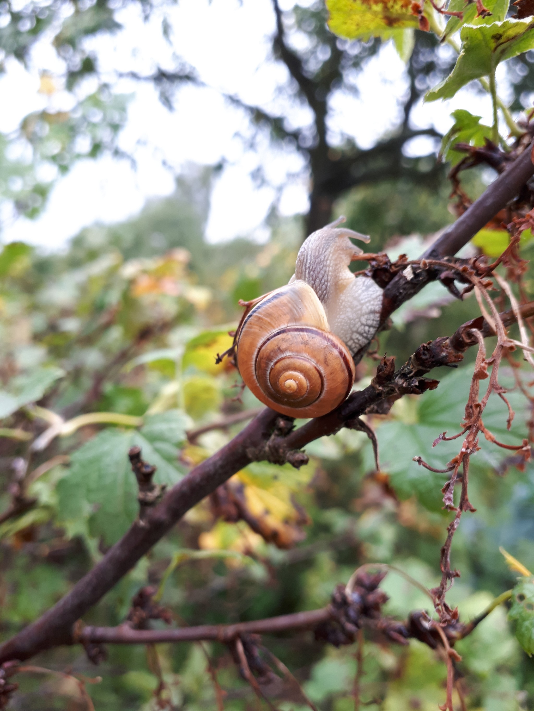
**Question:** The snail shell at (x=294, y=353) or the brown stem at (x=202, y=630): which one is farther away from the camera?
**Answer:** brown stem

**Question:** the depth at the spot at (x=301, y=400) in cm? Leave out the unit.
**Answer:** 8.4

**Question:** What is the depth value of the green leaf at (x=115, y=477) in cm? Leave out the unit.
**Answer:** 13.4

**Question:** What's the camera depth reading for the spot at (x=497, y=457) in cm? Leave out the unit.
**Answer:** 12.0

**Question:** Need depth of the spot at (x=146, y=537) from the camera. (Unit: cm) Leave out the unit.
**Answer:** 10.3

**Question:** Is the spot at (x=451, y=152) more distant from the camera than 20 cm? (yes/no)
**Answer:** no

